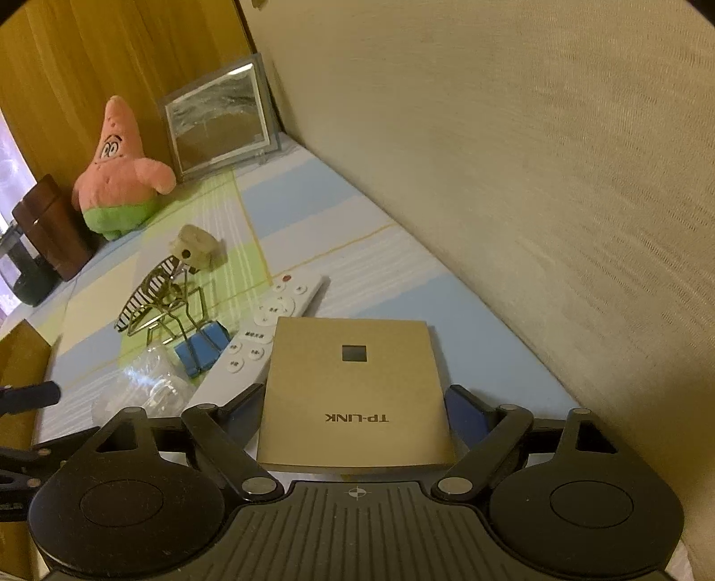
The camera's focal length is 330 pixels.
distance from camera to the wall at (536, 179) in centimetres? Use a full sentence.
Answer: The wall at (536, 179) is at a depth of 11.4 cm.
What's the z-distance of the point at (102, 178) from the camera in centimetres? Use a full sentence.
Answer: The point at (102, 178) sits 38.6 cm from the camera.
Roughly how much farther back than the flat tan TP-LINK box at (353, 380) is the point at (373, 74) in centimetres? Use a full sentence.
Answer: Compared with the flat tan TP-LINK box at (353, 380), the point at (373, 74) is farther from the lens by 4.5 cm.
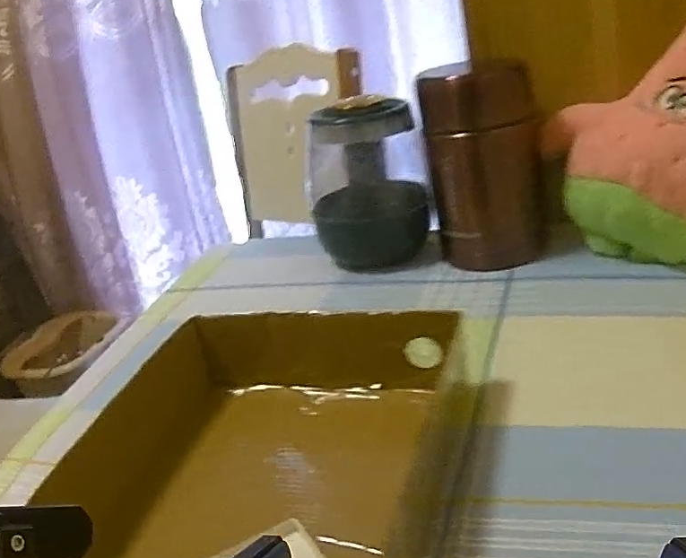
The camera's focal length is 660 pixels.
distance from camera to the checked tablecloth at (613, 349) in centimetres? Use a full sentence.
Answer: The checked tablecloth at (613, 349) is at a depth of 46.2 cm.
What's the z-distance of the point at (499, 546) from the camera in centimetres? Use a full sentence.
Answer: The point at (499, 546) sits 32.1 cm from the camera.
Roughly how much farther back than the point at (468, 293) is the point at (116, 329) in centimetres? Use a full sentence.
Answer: Compared with the point at (468, 293), the point at (116, 329) is farther from the lens by 134.6 cm.
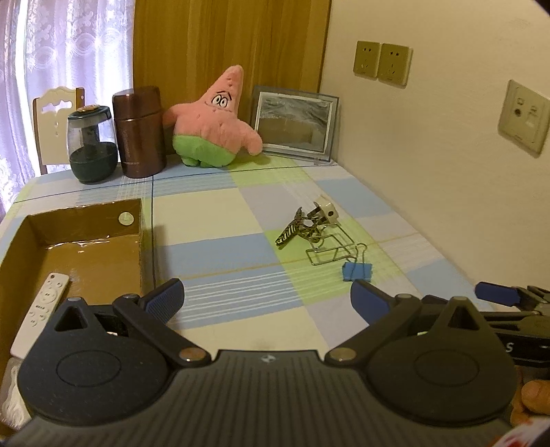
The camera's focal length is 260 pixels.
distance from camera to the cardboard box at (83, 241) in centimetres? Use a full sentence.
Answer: The cardboard box at (83, 241) is at a depth of 33.2 cm.
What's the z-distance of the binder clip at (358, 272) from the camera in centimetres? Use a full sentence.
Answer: The binder clip at (358, 272) sits 33.2 cm from the camera.
